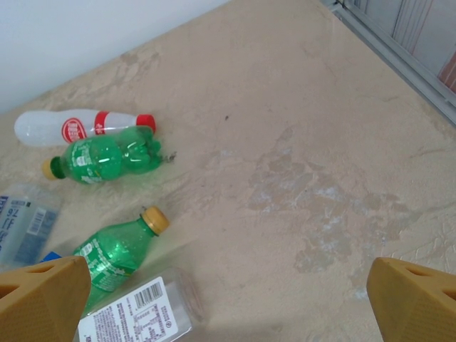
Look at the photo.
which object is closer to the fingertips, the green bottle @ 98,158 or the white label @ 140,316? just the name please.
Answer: The white label.
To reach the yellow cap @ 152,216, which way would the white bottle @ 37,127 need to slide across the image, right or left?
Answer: Right.
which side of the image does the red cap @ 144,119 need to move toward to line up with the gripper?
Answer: Right.
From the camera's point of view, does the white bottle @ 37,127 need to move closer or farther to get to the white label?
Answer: Closer.
